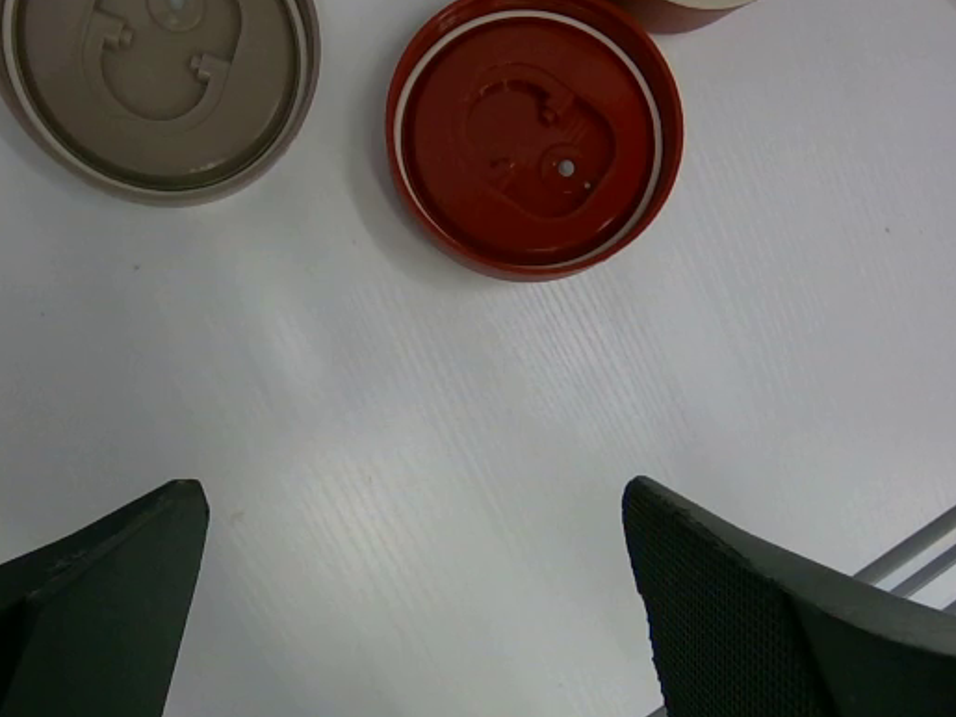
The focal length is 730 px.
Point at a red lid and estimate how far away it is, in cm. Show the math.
Pixel: (535, 110)
Edges: (428, 22), (638, 232)
Size in the image = √((638 - 428)² + (232 - 22)²) = 297 px
Actual size ≈ 11.7 cm
Distance = focal length · actual size / size in the image = 730 · 11.7 / 297 = 28.8 cm
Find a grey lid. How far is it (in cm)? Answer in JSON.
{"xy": [160, 73], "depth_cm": 26.9}
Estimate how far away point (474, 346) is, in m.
0.316
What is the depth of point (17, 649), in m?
0.081
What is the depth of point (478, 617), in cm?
33.1
